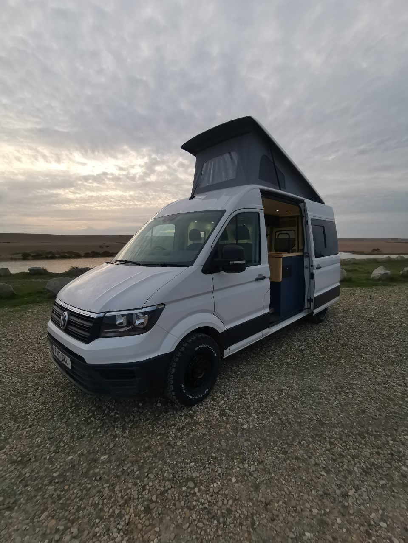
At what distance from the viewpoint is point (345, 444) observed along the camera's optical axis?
233cm

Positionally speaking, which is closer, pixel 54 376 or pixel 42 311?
pixel 54 376

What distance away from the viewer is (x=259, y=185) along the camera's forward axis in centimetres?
379

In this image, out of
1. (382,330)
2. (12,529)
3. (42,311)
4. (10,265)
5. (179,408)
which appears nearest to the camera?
(12,529)

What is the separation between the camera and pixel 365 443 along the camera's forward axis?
2340 millimetres

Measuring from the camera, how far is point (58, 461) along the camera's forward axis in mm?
2225

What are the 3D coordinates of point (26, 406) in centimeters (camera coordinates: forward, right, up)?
(299, -209, -159)

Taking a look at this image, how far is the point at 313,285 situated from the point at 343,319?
1.96 meters

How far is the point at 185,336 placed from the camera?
2.66m

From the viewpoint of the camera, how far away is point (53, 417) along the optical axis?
2775 mm

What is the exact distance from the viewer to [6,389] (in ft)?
11.0

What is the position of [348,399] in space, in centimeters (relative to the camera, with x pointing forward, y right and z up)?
(299, 170, -152)

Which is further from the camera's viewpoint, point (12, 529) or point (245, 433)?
point (245, 433)

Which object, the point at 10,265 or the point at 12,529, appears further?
the point at 10,265

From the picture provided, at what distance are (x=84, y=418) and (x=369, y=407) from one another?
316 centimetres

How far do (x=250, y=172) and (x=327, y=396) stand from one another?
3443 mm

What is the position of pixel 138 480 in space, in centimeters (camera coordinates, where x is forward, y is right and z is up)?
(203, -53, -168)

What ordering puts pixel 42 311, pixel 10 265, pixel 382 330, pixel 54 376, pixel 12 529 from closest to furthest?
pixel 12 529, pixel 54 376, pixel 382 330, pixel 42 311, pixel 10 265

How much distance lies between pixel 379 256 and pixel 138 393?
32.0 metres

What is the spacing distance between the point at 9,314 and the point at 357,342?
8.35m

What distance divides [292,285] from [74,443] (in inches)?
155

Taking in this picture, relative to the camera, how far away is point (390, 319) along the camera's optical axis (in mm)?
5992

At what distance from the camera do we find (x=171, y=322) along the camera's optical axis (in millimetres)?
2496
